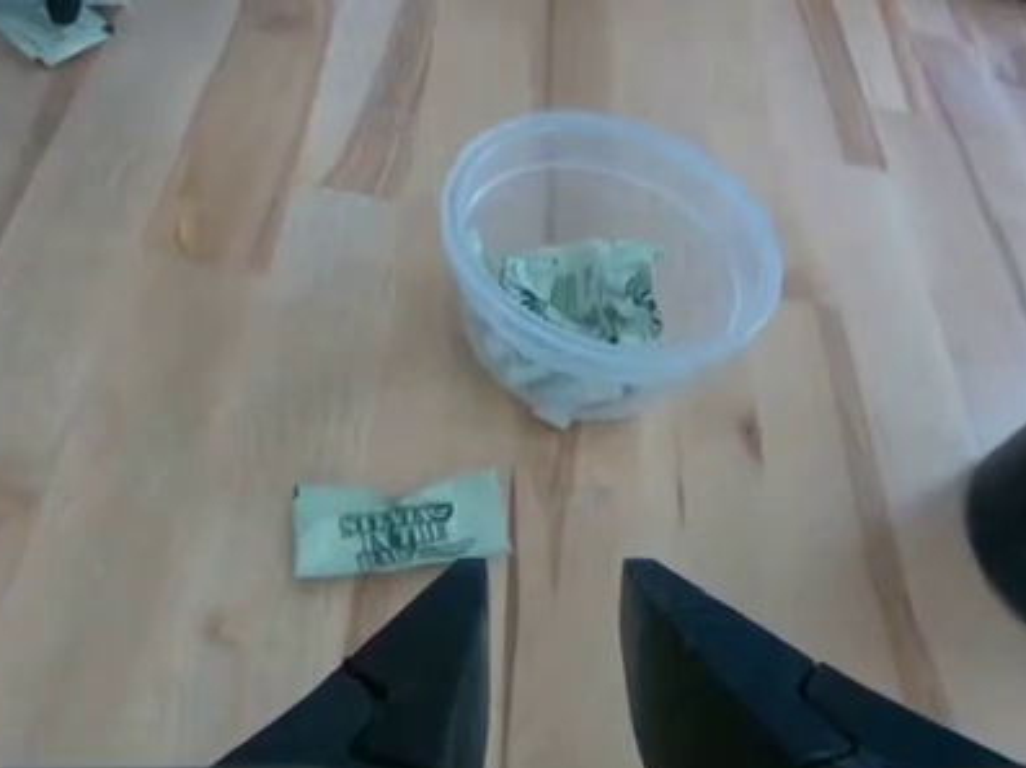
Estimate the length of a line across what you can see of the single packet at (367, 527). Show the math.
True size ≈ 6.2 cm
Endpoints: (292, 533), (506, 518)
Size in the image = √((506 − 292)² + (533 − 518)²) = 215 px
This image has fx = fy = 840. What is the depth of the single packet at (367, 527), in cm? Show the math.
Distance = focal length × true size ÷ size in the image = 840 × 6.2 ÷ 215 = 24.2 cm
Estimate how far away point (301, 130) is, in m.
0.330
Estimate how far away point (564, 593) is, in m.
0.245
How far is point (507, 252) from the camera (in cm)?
29.3
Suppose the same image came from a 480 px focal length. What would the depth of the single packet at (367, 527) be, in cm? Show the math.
Distance = focal length × true size ÷ size in the image = 480 × 6.2 ÷ 215 = 13.8 cm
